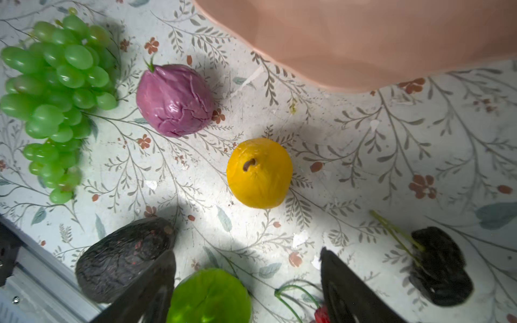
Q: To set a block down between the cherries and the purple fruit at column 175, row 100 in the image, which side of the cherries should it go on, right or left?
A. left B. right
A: A
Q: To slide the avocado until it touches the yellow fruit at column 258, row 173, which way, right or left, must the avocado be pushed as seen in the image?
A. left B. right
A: B
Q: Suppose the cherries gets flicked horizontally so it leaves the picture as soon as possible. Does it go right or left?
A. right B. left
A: A
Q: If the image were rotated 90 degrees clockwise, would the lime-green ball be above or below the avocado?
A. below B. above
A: A
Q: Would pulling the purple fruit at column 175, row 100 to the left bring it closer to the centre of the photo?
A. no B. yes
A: A
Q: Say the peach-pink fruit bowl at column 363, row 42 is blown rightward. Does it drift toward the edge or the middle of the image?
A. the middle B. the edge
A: B
